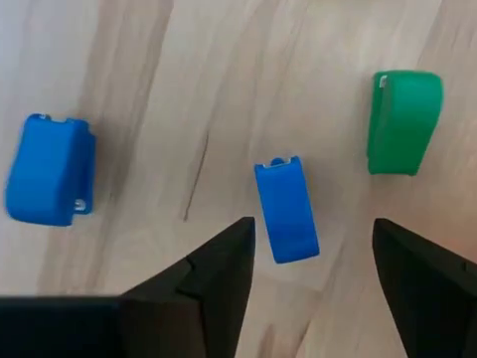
(1) Which half of the photo, left or right, would you crop off to get rid of the blue stapler at (52, 175)?
Solution: Left.
(2) Would 'it's to the right of the green tape roll at (406, 89)' be a correct hint for locating the blue stapler at (52, 175) in this photo?
Solution: No.
